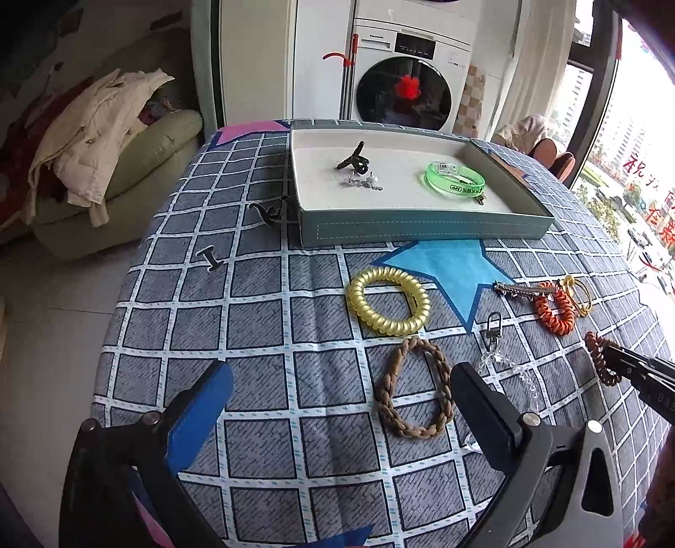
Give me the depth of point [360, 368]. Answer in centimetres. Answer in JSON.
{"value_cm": 14.7}
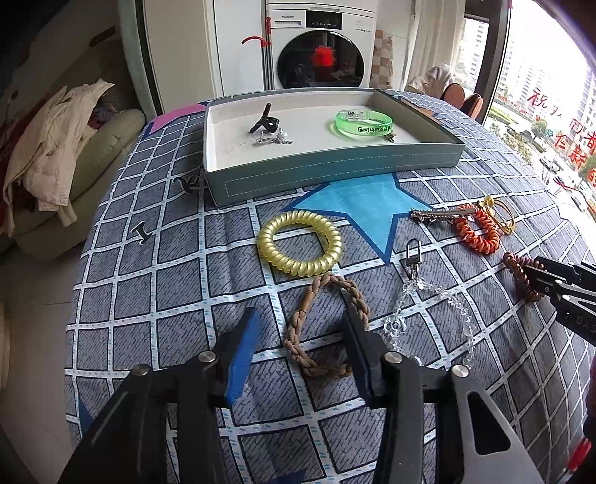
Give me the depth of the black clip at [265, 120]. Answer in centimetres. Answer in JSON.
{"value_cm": 24.0}
